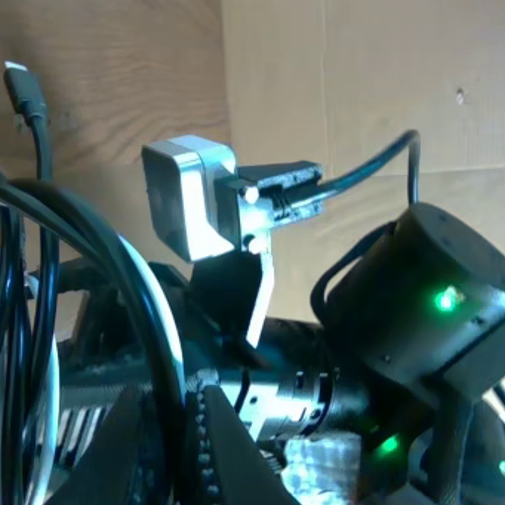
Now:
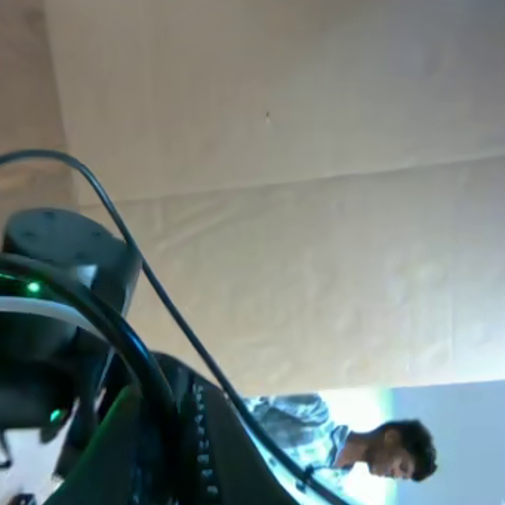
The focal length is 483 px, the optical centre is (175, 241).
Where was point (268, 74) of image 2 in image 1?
[467, 44]
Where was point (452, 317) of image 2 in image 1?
out of view
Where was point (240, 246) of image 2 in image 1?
hidden
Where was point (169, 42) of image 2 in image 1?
[351, 11]
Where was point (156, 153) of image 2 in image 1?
[324, 131]
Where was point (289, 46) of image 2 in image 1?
[498, 10]
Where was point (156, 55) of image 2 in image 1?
[334, 26]
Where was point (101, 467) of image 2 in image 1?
on the gripper
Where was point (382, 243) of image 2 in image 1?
out of view
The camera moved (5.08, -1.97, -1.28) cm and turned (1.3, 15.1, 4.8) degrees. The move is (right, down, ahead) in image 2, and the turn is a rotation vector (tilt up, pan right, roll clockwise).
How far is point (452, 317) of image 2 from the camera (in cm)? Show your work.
Match in image 1: out of view, so can't triangulate
Depth by eye ≈ 85.2 cm
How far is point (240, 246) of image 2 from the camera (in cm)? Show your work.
Match in image 1: hidden, so can't triangulate
Depth by eye ≈ 87.1 cm
